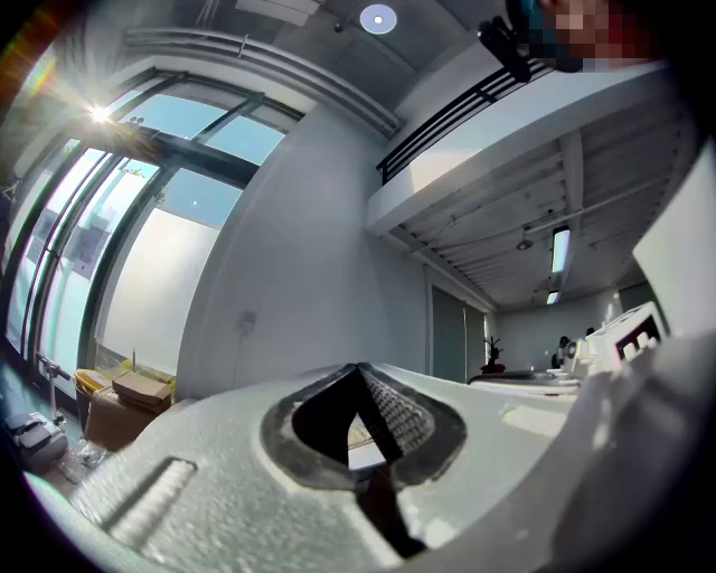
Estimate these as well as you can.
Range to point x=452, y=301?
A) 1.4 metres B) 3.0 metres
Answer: B
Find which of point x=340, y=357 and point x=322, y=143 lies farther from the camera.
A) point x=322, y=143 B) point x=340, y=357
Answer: A
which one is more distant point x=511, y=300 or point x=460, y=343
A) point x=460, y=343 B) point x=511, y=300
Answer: B
